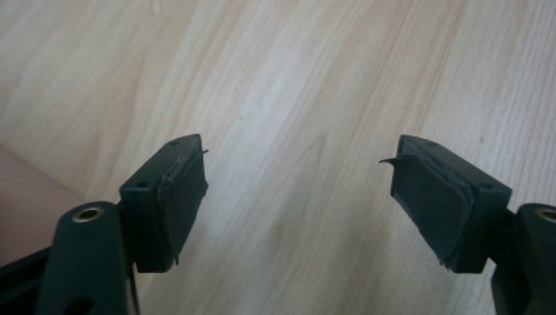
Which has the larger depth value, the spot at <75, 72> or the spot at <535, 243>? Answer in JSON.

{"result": "spot at <75, 72>"}

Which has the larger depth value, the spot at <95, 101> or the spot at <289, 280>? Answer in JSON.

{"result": "spot at <95, 101>"}

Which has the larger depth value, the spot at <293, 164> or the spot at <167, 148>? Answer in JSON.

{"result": "spot at <293, 164>"}

